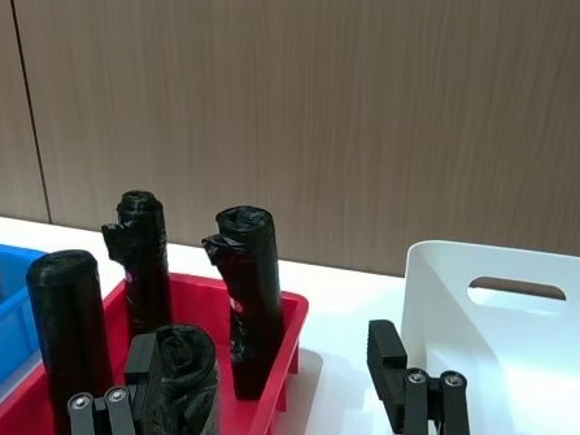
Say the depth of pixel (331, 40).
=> 0.540 m
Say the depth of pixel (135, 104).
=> 0.627 m
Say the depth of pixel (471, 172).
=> 0.566 m
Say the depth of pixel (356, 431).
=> 0.426 m
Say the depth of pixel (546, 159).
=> 0.542 m
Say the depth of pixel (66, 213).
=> 0.726 m
